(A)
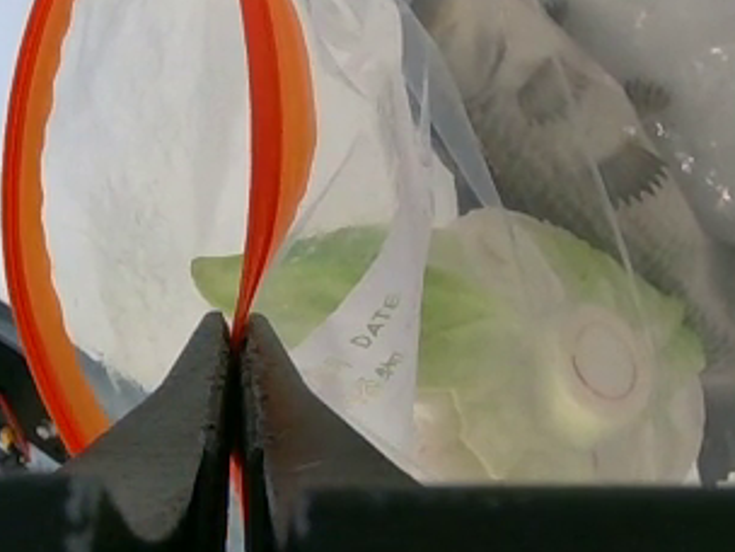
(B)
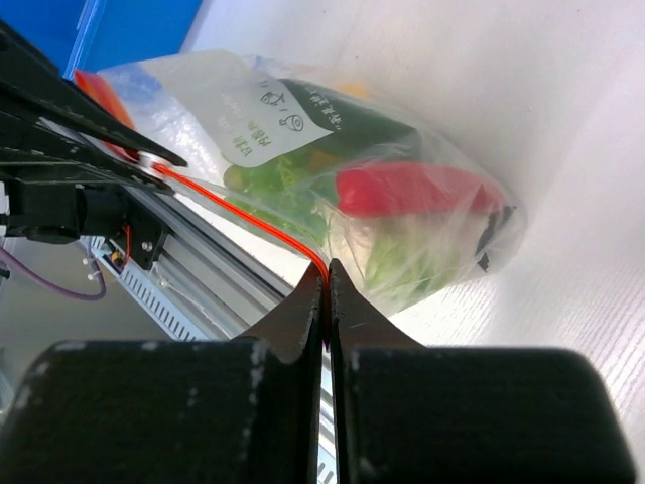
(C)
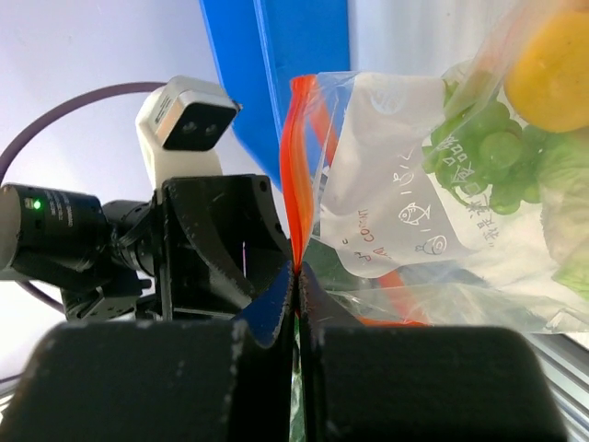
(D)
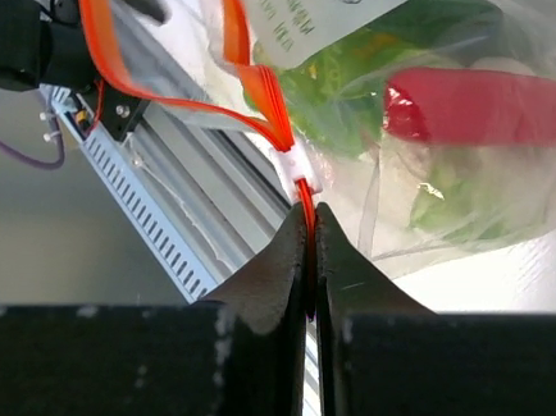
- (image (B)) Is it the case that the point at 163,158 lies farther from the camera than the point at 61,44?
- no
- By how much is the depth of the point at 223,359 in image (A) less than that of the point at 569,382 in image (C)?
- 0.220 m
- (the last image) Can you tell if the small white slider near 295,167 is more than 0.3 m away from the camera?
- no
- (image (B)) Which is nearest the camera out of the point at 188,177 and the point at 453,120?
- the point at 188,177
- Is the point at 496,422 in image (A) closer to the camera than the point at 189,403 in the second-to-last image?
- no
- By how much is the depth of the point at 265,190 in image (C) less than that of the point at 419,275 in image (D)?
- 0.074 m
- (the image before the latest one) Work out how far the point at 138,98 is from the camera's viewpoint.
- approx. 0.683 m
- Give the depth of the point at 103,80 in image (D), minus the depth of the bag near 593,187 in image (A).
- 0.243 m
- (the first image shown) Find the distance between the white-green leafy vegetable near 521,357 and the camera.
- approx. 0.266 m
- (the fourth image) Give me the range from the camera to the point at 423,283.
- approx. 0.350 m
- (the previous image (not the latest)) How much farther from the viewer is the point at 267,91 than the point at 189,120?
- approx. 0.488 m
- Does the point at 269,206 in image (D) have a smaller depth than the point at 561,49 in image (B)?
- no
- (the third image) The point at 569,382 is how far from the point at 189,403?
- approx. 0.432 m
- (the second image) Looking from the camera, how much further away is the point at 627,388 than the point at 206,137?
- approx. 0.074 m
